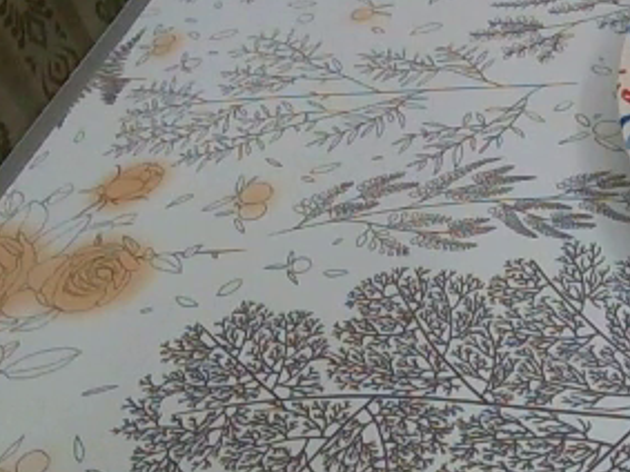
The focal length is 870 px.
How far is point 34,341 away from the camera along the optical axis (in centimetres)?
25.0

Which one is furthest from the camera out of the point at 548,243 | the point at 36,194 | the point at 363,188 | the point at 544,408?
the point at 36,194

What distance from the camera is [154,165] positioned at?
29.4 cm

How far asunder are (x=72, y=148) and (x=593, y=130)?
0.579 ft

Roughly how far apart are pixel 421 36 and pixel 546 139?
0.249 feet

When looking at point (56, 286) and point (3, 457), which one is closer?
point (3, 457)

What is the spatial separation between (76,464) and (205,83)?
0.15 meters

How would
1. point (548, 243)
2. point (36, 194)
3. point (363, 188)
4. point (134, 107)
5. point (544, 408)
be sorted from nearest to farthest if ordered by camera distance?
point (544, 408) → point (548, 243) → point (363, 188) → point (36, 194) → point (134, 107)

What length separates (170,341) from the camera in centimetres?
23.6

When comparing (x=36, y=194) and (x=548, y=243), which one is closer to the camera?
(x=548, y=243)

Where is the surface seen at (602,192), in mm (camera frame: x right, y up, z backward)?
(79, 12, -230)

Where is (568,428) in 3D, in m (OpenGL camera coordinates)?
(0.056, -0.042, -0.184)

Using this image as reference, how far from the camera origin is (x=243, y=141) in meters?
0.29

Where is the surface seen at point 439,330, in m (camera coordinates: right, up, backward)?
(0.031, -0.023, -0.213)

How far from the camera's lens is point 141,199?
0.930 feet

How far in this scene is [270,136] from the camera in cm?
28.9

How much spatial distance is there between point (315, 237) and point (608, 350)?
91 millimetres

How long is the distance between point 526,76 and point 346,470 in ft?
0.48

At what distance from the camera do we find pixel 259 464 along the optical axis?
201mm

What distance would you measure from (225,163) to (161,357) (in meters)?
0.08

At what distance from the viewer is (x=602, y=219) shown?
0.734ft

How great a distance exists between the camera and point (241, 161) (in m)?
0.28

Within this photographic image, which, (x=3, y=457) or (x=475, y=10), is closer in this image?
(x=3, y=457)
